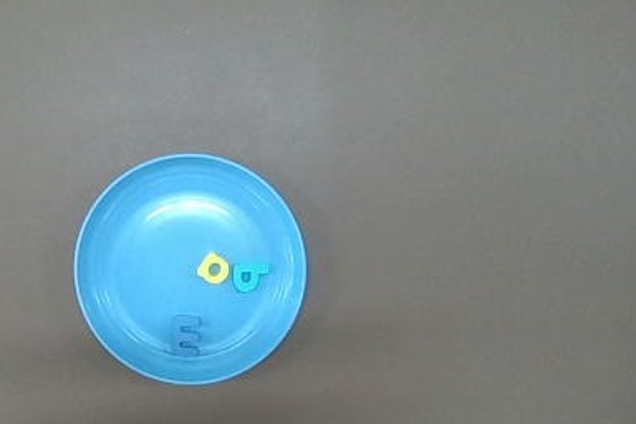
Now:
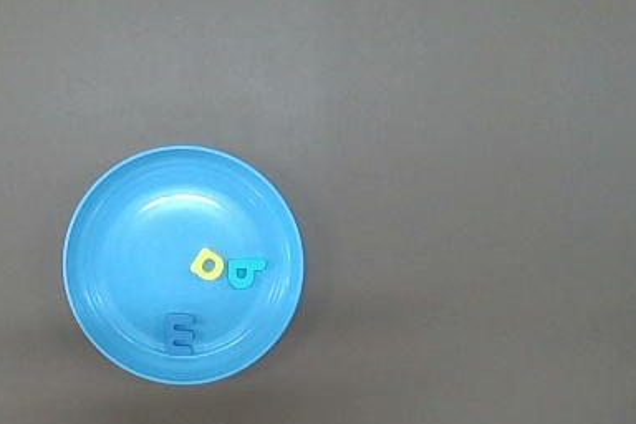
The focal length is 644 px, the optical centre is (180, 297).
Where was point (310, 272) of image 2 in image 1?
[312, 277]
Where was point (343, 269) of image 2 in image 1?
[344, 274]
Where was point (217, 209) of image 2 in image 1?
[223, 215]
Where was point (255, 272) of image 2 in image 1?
[260, 276]
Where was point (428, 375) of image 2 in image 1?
[426, 377]
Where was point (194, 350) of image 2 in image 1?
[200, 351]
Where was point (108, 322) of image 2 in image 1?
[117, 323]
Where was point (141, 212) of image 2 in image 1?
[150, 218]
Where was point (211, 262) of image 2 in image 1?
[216, 266]
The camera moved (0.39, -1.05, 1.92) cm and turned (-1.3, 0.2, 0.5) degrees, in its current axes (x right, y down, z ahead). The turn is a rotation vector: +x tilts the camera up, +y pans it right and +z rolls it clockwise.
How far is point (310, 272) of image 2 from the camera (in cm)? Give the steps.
Same point in image 1: (312, 277)
Lens distortion: small
Corrected for the turn = (312, 277) rotated by (1.3, -0.2, -0.5) degrees = (310, 261)
Shift in y = 261 - 272 = -11 px
Pixels from centre = 261 - 297 = -36 px
Depth = (focal length · move down - pixels from centre · move ahead) / shift = (644 · (-1.05) - (-36) · 1.92) / (-11) = (-676.2 - (-69.12)) / (-11) = -607.08 / (-11) = 55.2 cm
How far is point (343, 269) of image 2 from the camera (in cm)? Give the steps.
Same point in image 1: (344, 274)
Lens distortion: small
Corrected for the turn = (344, 274) rotated by (1.3, -0.2, -0.5) degrees = (342, 258)
Shift in y = 258 - 269 = -11 px
Pixels from centre = 258 - 297 = -39 px
Depth = (focal length · move down - pixels from centre · move ahead) / shift = (644 · (-1.05) - (-39) · 1.92) / (-11) = (-676.2 - (-74.88)) / (-11) = -601.32 / (-11) = 54.7 cm
